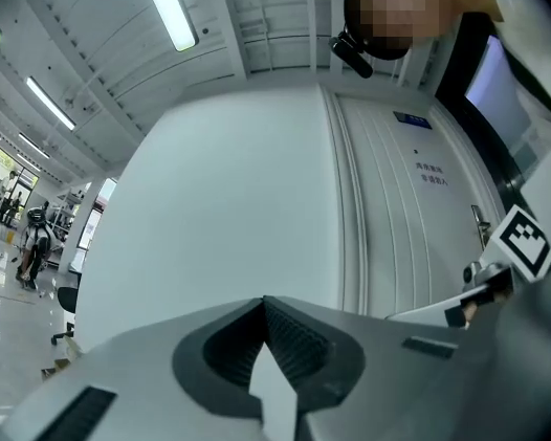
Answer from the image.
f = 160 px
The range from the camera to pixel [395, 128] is 32.3 in.
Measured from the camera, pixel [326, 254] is 21.0 in away.
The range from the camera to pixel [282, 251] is 21.6 in.
